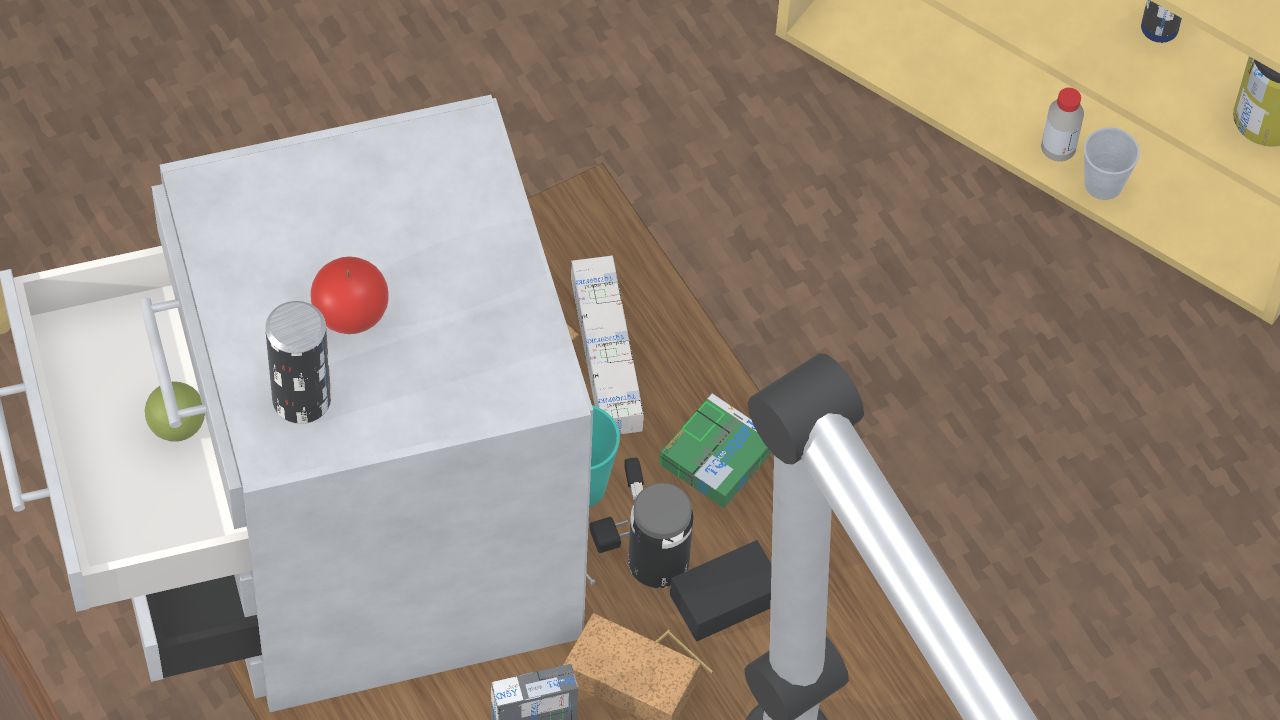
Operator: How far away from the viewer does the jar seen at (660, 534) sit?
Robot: The camera is separated from the jar seen at (660, 534) by 389 centimeters.
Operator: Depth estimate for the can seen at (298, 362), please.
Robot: The camera is separated from the can seen at (298, 362) by 345 centimeters.
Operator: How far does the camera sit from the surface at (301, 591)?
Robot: The depth of the surface at (301, 591) is 370 centimeters.
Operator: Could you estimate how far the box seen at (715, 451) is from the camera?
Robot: The z-distance from the camera to the box seen at (715, 451) is 404 centimeters.
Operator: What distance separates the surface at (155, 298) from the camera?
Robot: The camera sees the surface at (155, 298) at a depth of 382 centimeters.
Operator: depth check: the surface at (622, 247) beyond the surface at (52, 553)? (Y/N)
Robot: N
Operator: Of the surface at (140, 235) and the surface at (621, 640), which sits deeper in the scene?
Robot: Out of the surface at (140, 235) and the surface at (621, 640), the one further from the camera is the surface at (140, 235).
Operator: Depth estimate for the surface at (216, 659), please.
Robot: Relative to the camera, the surface at (216, 659) sits at a depth of 381 centimeters.
